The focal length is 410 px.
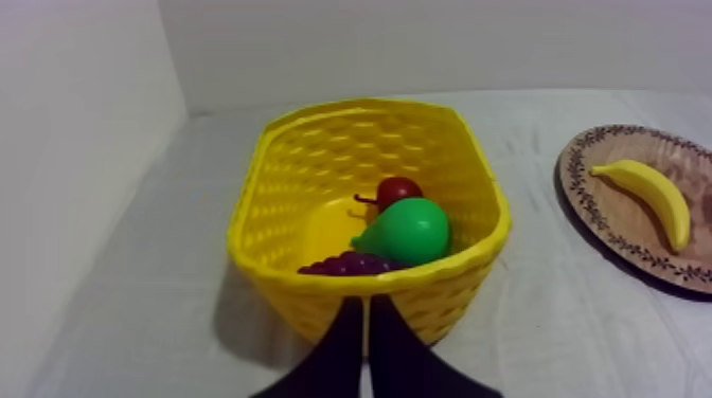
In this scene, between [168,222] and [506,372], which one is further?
[168,222]

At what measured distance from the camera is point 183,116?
27.41 inches

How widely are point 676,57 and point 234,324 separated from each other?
854 millimetres

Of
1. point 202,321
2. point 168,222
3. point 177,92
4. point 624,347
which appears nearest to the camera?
point 624,347

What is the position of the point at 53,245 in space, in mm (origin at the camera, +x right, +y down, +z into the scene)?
(-338, 48, 365)

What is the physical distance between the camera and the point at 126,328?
346 mm

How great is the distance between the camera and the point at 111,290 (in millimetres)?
390

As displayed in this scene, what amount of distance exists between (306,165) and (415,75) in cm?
32.9

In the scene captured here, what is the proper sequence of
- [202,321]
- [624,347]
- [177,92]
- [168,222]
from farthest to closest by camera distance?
[177,92]
[168,222]
[202,321]
[624,347]

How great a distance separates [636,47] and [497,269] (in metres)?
0.56

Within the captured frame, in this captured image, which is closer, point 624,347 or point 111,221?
point 624,347

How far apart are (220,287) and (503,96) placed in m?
0.52

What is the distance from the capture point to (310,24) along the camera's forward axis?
618 millimetres

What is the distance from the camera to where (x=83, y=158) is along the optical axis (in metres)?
0.42

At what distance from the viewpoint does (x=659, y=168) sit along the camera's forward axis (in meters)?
0.43

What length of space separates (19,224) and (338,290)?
0.35 m

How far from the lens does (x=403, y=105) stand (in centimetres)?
39.9

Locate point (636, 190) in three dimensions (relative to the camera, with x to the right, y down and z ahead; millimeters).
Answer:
(322, -14, 390)

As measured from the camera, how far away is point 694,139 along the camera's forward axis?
0.48 m

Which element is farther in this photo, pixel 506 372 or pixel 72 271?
pixel 72 271

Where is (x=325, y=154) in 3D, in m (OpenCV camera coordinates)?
(-0.031, -0.051, 0.425)

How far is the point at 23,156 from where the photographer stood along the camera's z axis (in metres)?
0.32

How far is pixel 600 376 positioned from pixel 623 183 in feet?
0.82
